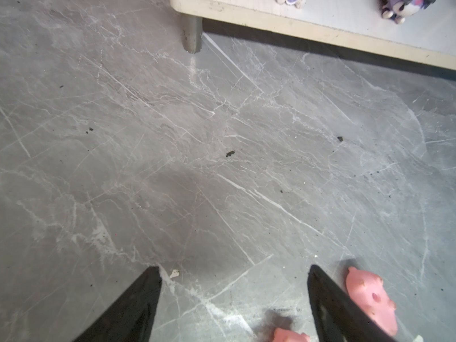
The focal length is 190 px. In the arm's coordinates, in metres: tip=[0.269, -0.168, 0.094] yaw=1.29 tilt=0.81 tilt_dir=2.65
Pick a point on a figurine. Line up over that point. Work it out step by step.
Figurine: pixel (404, 11)
Where the gripper would land: (211, 259)
Error right in the picture ≈ 0.188 m
Error up in the picture ≈ 0.225 m
Picture right, in the arm's axes = (cos(yaw), sin(yaw)) = (cos(1.29), sin(1.29)) = (0.277, 0.961)
Picture up, in the arm's axes = (-sin(yaw), cos(yaw)) = (-0.961, 0.277)
Move = error right * picture right + error up * picture up = 0.188 * (0.277, 0.961) + 0.225 * (-0.961, 0.277) = (-0.164, 0.243) m
Goal = tip + move = (0.269, -0.168) + (-0.164, 0.243) = (0.105, 0.075) m
Distance to move = sqrt((-0.164)^2 + 0.243^2) = 0.293 m
Lined up to begin with (within 0.02 m)? 0.293 >= 0.02, so no
